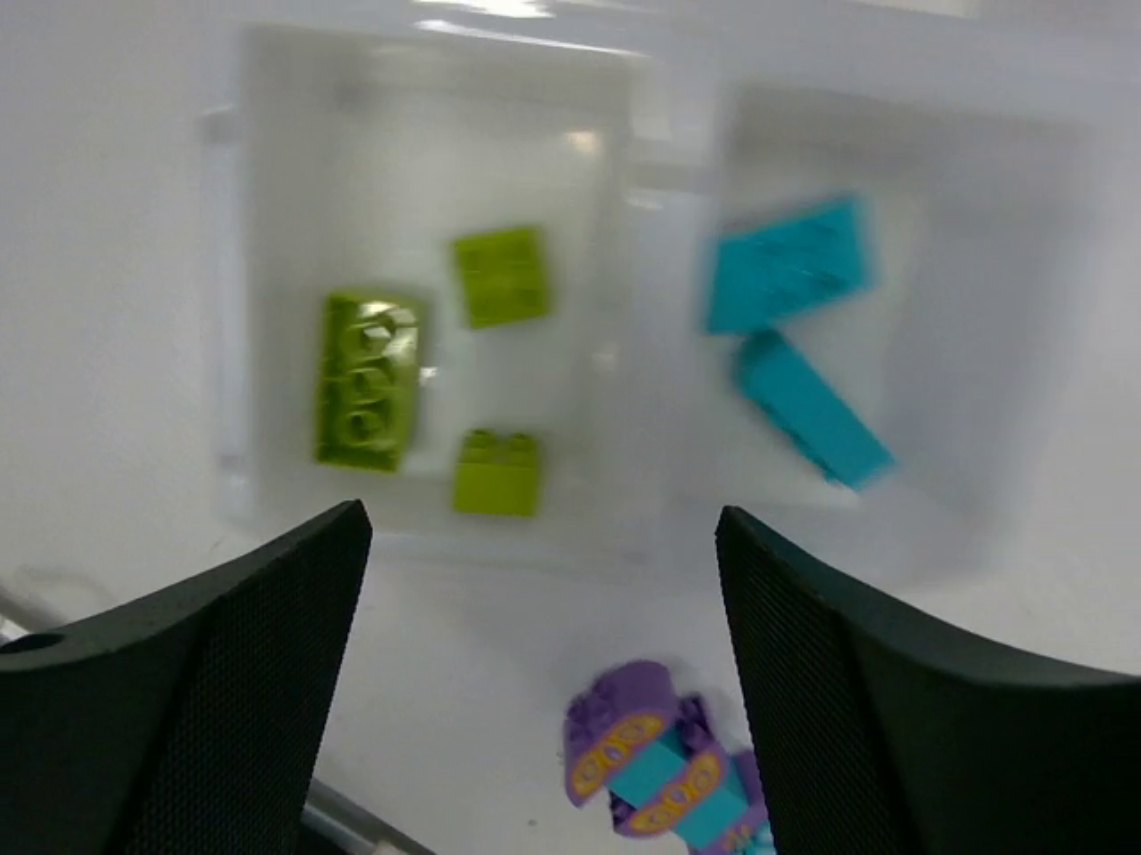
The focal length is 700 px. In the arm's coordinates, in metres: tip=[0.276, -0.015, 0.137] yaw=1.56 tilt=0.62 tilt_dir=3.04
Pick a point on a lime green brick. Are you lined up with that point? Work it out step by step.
Lime green brick: pixel (501, 266)
Where the gripper would land, going straight down: (534, 393)
Offset right in the picture ~ -0.012 m
Offset up in the picture ~ 0.048 m
Picture right, in the arm's axes = (cos(yaw), sin(yaw)) = (cos(1.56), sin(1.56)) = (0.011, 1.000)
Picture up, in the arm's axes = (-sin(yaw), cos(yaw)) = (-1.000, 0.011)
Move = offset right * picture right + offset up * picture up = -0.012 * (0.011, 1.000) + 0.048 * (-1.000, 0.011) = (-0.048, -0.011) m
New position = tip + move = (0.276, -0.015) + (-0.048, -0.011) = (0.228, -0.026) m
Length of the move = sqrt((-0.048)**2 + (-0.011)**2) = 0.049 m
Lined up (within 0.02 m)? 0.049 >= 0.02, so no
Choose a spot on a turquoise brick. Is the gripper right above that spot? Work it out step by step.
Turquoise brick: pixel (660, 761)
Where the gripper would land, going straight down: (534, 393)
Offset right in the picture ~ 0.052 m
Offset up in the picture ~ -0.153 m
Picture right, in the arm's axes = (cos(yaw), sin(yaw)) = (cos(1.56), sin(1.56)) = (0.011, 1.000)
Picture up, in the arm's axes = (-sin(yaw), cos(yaw)) = (-1.000, 0.011)
Move = offset right * picture right + offset up * picture up = 0.052 * (0.011, 1.000) + (-0.153) * (-1.000, 0.011) = (0.154, 0.050) m
New position = tip + move = (0.276, -0.015) + (0.154, 0.050) = (0.430, 0.035) m
Length of the move = sqrt(0.154**2 + 0.050**2) = 0.162 m
Lined up (within 0.02 m)? 0.162 >= 0.02, so no
